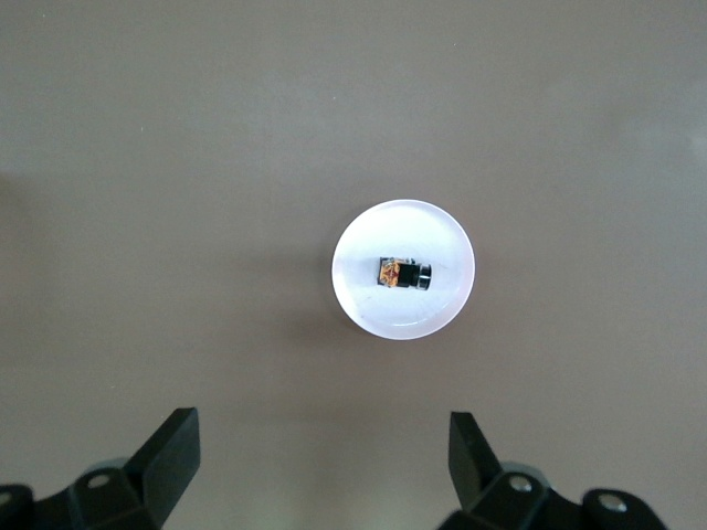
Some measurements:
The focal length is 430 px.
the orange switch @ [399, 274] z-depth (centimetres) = 54.1
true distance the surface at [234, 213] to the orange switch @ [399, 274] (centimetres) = 22.5
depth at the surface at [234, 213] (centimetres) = 55.2
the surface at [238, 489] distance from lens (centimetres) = 62.9
